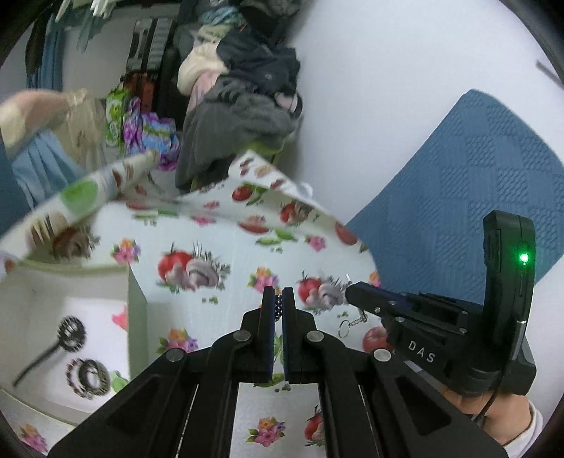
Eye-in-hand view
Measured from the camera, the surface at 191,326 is 272mm away.
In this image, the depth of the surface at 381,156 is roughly 510mm.
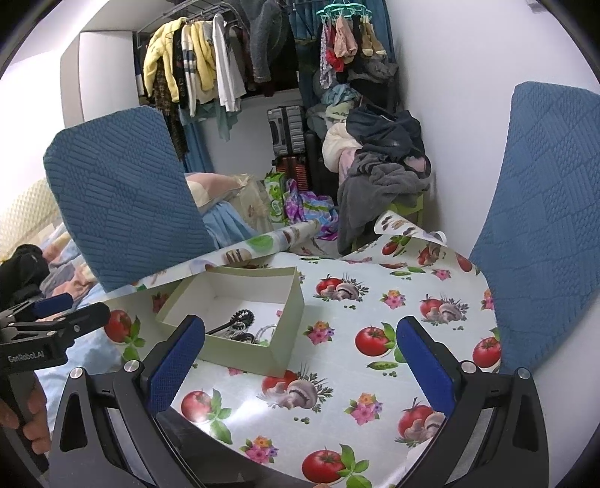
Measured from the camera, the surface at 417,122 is 1020mm away.
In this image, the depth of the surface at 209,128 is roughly 2228mm.
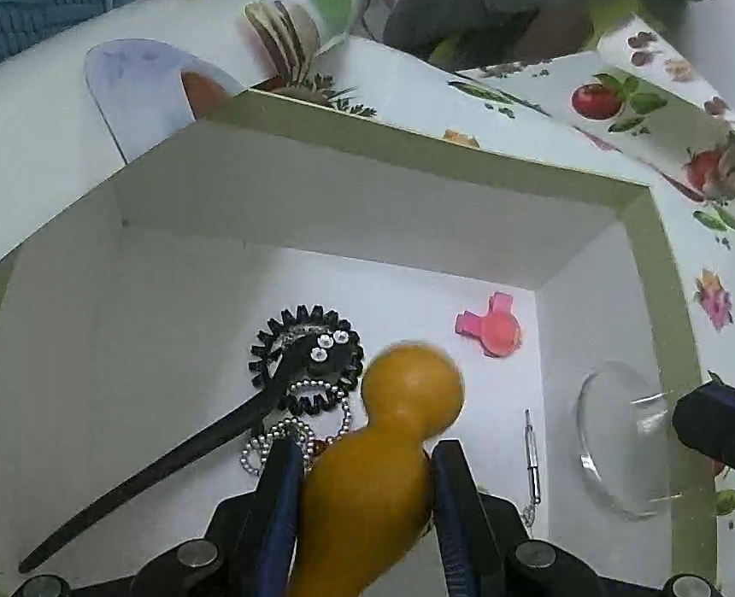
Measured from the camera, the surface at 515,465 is 253mm away.
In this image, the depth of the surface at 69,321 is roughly 196mm.
